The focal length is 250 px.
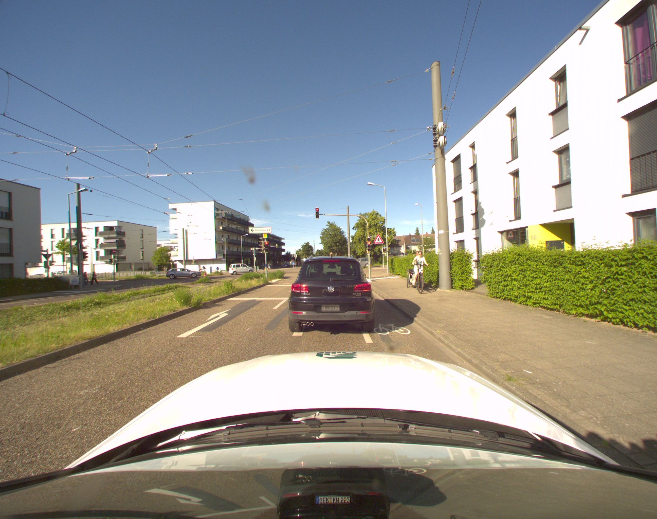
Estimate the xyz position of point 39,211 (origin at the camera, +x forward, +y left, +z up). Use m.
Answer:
(22.05, 26.34, 4.09)

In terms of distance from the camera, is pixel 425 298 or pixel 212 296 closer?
pixel 425 298

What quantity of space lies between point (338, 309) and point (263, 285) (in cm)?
1183

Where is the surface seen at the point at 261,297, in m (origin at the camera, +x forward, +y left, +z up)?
(10.65, 3.10, -1.67)

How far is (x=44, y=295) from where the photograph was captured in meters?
17.3

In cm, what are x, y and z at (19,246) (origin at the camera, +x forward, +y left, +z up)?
(2053, 2623, 93)

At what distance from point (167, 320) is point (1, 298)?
19.7 metres

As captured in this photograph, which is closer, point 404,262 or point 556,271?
point 556,271

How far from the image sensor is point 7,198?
20.1 meters

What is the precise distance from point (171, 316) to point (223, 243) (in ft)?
186

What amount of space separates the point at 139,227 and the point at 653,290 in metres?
84.2

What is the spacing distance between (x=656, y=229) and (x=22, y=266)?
123ft

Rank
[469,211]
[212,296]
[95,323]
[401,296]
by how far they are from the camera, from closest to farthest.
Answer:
[95,323], [401,296], [212,296], [469,211]

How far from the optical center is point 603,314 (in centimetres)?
490

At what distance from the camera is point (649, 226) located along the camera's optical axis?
6995 millimetres

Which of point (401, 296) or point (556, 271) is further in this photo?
point (401, 296)

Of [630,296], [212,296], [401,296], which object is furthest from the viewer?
[212,296]

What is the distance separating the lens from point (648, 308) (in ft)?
13.5

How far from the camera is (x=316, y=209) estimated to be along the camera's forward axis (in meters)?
19.5

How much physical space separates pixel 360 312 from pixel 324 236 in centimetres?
6510

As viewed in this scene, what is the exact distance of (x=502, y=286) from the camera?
25.3 ft

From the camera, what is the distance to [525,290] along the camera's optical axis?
673cm

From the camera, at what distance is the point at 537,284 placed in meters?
6.36
